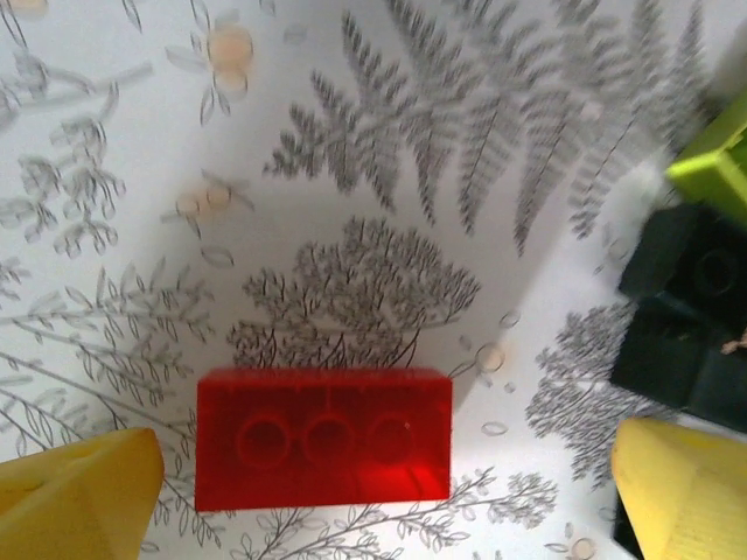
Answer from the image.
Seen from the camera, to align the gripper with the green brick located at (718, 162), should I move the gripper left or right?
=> Right
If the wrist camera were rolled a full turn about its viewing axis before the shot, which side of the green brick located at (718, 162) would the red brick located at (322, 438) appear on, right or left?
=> Left
